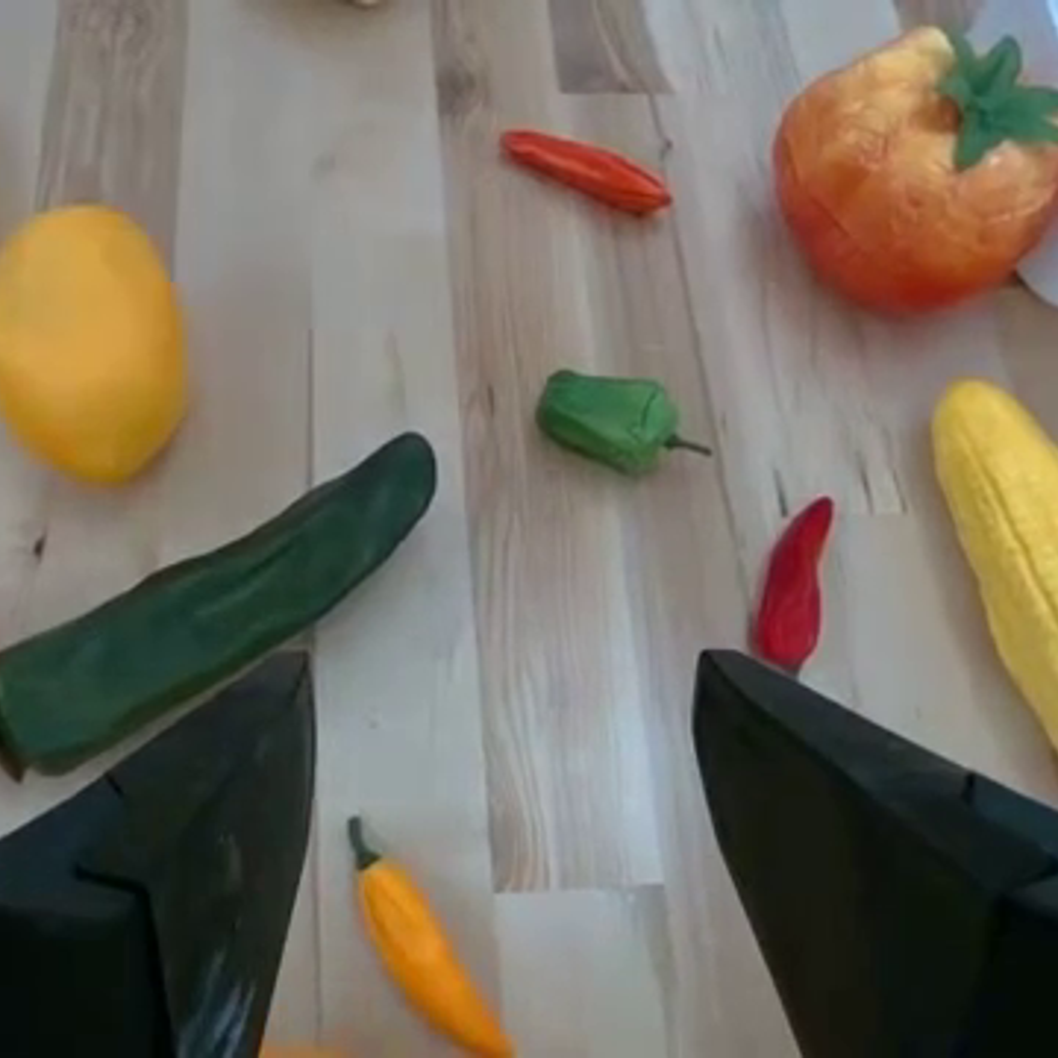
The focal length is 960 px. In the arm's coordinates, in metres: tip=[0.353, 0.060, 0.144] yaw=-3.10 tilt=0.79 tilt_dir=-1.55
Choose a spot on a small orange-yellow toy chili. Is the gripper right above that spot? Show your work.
Small orange-yellow toy chili: pixel (430, 956)
Spot straight below the gripper: (452, 846)
Error right in the picture ≈ -0.006 m
Error up in the picture ≈ -0.027 m
Picture right, in the arm's axes = (cos(yaw), sin(yaw)) = (cos(-3.10), sin(-3.10)) = (-0.999, -0.042)
Picture up, in the arm's axes = (-sin(yaw), cos(yaw)) = (0.042, -0.999)
Move = error right × picture right + error up × picture up = -0.006 × (-0.999, -0.042) + (-0.027) × (0.042, -0.999) = (0.005, 0.027) m
Goal = tip + move = (0.353, 0.060) + (0.005, 0.027) = (0.358, 0.087) m
Length of the move = √(0.005² + 0.027²) = 0.027 m
Lined up (within 0.02 m)? 0.027 ≥ 0.02, so no
